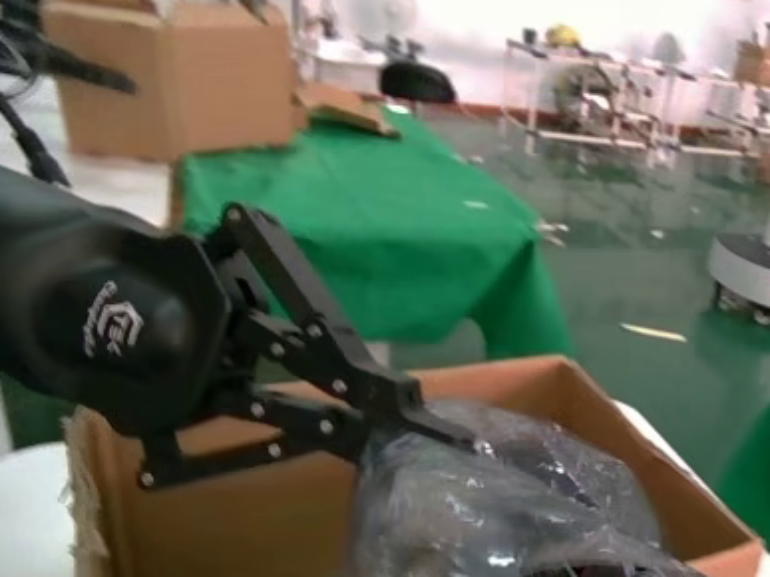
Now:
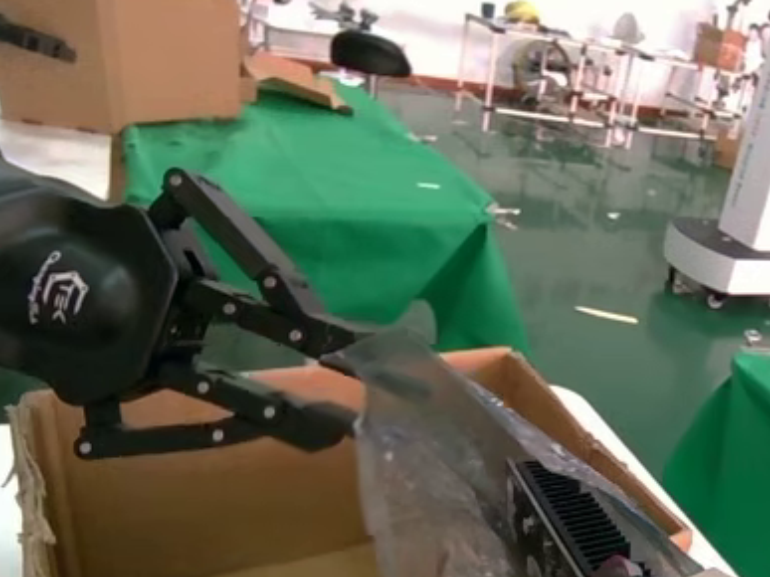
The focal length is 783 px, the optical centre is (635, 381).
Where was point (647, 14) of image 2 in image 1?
[687, 34]
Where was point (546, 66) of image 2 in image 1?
[587, 89]
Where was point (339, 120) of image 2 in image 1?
[387, 144]
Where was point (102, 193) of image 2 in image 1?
[159, 222]
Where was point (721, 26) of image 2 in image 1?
[761, 44]
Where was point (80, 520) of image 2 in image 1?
[136, 535]
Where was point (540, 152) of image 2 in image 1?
[583, 174]
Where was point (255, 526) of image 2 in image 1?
[308, 541]
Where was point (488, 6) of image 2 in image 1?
[529, 32]
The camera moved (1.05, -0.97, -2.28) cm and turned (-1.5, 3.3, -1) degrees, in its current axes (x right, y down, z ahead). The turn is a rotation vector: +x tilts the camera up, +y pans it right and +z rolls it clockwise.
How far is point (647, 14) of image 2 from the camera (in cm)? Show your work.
Match in image 1: (687, 34)
Lens distortion: small
With the camera's turn undone = (687, 34) rotated by (1.5, -3.3, 1) degrees = (648, 11)
Disparity in y = 11 - 14 = -3 px, too small to triangulate
Depth: about 578.4 cm
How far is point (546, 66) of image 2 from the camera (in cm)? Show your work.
Match in image 1: (587, 89)
Lens distortion: small
With the camera's turn undone = (587, 89) rotated by (1.5, -3.3, 1) degrees = (546, 63)
Disparity in y = 63 - 66 = -3 px, too small to triangulate
Depth: about 549.3 cm
